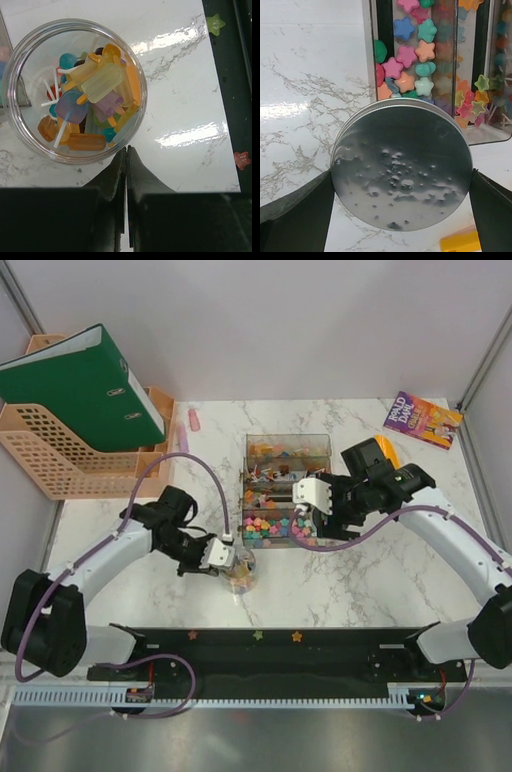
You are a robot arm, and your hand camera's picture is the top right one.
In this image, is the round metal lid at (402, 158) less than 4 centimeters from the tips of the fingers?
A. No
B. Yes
B
